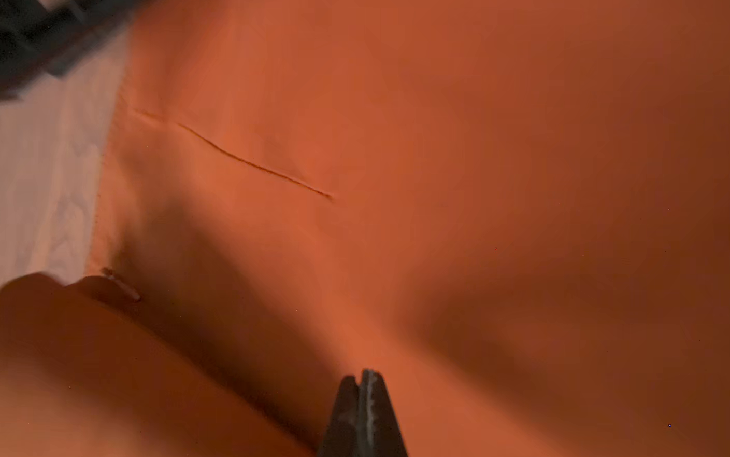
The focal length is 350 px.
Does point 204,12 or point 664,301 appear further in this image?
point 204,12

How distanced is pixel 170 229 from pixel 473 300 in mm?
121

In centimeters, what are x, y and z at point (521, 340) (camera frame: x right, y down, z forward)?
(4.5, 3.0, 10.3)

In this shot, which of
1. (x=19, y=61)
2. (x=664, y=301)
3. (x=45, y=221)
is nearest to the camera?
(x=664, y=301)

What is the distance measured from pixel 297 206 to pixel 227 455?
76 mm

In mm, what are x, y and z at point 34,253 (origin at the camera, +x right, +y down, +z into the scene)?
(-177, 12, 191)

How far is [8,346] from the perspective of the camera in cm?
10.8

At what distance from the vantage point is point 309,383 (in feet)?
0.44

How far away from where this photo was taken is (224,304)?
0.465 feet

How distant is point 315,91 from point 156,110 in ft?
0.24

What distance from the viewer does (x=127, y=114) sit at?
0.472 ft

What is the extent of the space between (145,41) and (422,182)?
0.391 feet

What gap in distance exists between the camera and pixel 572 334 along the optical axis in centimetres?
9.7

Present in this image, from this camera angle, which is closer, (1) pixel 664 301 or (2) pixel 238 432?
(1) pixel 664 301

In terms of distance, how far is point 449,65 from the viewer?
93mm

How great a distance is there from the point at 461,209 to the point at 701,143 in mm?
56

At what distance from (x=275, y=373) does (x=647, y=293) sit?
0.403 ft

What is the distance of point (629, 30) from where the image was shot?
78mm

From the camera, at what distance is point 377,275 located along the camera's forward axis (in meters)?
0.11

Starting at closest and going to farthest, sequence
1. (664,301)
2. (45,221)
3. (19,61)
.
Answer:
(664,301) < (19,61) < (45,221)

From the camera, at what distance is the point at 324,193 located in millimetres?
114

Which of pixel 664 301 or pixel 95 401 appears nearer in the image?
pixel 664 301

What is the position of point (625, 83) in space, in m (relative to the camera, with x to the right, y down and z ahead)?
(0.063, -0.033, 0.081)
